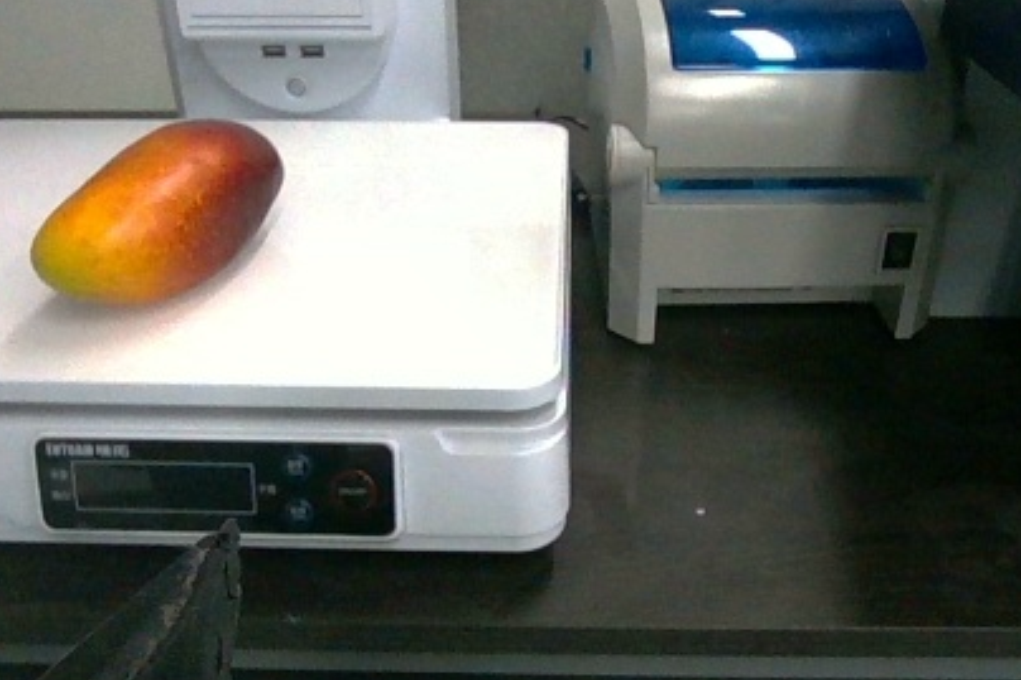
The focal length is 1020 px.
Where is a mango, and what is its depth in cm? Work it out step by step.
Location: (155, 211)
Edge pixels: (111, 159), (213, 277)
Size in pixels = √((213 − 111)² + (277 − 159)²) = 156 px
Real size ≈ 6.0 cm
Depth = focal length × real size / size in pixels = 1020 × 6.0 / 156 = 39.2 cm
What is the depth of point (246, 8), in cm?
60.9
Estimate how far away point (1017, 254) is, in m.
0.541
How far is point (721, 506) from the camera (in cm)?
44.1
